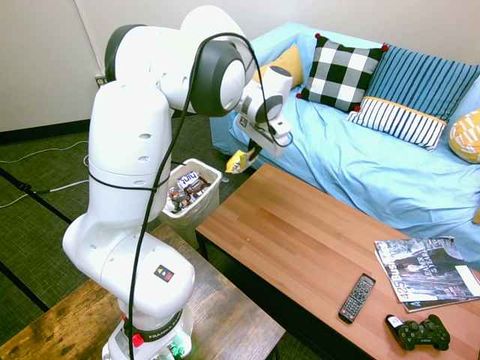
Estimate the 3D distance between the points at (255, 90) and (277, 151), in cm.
22.0
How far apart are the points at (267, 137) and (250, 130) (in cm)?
7.5
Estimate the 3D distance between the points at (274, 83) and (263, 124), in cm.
14.0
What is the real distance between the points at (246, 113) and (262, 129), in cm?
14.1
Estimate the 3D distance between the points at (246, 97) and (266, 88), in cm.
5.8
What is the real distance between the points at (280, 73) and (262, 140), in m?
0.229
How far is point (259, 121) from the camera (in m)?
0.794
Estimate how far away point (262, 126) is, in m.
0.898
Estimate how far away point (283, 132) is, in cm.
88.7
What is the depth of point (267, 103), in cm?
76.3
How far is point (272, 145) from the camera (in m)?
0.929
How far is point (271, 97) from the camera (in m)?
0.768
